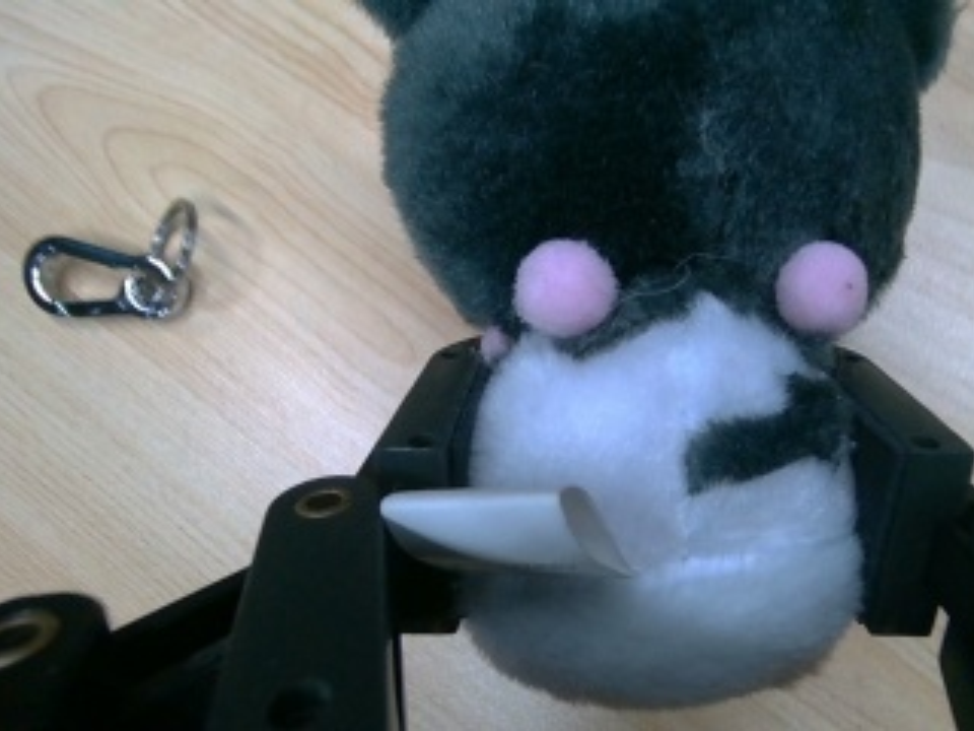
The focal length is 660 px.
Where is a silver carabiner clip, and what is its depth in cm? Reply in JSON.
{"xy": [153, 296], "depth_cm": 18.4}
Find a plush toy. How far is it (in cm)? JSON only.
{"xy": [649, 150], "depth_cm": 6.2}
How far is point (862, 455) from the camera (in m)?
0.080
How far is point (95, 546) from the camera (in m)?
0.182
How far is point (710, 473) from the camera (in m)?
0.063
